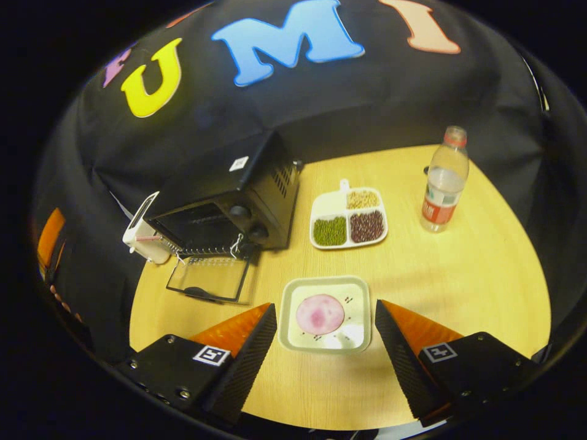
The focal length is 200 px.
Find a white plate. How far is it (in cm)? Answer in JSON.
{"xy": [328, 208], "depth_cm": 42.6}
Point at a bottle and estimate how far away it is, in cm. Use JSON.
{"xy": [448, 169], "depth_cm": 21.7}
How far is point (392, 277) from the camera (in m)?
0.302
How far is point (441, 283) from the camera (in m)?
0.267
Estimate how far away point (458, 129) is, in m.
0.176
